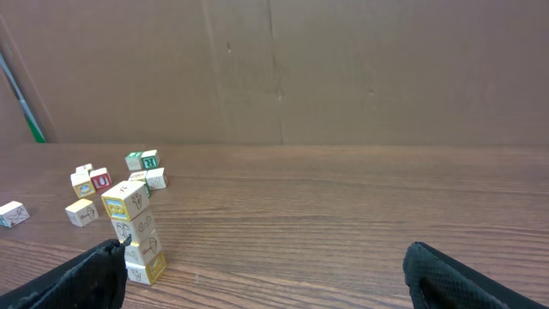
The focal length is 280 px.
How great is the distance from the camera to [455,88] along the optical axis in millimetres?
516

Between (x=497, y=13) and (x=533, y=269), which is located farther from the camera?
(x=497, y=13)

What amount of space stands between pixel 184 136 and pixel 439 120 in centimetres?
59.9

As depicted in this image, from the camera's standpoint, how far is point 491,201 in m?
0.39

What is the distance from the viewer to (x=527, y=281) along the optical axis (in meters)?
0.28

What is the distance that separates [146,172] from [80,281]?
0.50m

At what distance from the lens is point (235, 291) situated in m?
0.30

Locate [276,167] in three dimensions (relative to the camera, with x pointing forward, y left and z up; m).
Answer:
(0.556, -0.009, -0.028)

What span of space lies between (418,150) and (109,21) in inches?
29.92

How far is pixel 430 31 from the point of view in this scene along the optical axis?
1.598 ft

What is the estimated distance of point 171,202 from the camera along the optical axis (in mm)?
484

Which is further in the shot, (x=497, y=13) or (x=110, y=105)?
(x=110, y=105)

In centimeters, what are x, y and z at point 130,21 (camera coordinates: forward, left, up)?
(64.4, 33.0, 30.7)

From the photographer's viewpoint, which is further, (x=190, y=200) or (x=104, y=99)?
(x=104, y=99)

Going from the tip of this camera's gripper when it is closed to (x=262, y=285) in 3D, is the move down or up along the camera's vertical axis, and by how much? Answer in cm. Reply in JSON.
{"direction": "down", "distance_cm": 11.2}

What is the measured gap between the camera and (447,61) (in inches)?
19.68

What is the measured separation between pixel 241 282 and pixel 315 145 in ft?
1.27

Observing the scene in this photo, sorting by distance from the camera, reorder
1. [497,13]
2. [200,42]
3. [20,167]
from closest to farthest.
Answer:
1. [497,13]
2. [200,42]
3. [20,167]

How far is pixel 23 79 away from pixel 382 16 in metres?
1.03

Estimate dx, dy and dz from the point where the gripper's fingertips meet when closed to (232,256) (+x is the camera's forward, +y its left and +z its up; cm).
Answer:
(25.8, 5.0, -9.5)

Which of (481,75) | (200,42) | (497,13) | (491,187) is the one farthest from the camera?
(200,42)

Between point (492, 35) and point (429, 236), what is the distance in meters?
0.37

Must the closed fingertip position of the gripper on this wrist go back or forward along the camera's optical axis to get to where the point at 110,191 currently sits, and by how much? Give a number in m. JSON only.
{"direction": "forward", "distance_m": 0.194}

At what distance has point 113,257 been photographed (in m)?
0.08

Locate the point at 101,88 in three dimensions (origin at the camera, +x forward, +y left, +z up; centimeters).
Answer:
(76.7, 47.3, 18.0)

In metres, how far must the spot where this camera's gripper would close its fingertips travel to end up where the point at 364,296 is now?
0.24

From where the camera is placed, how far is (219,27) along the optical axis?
58.4 cm
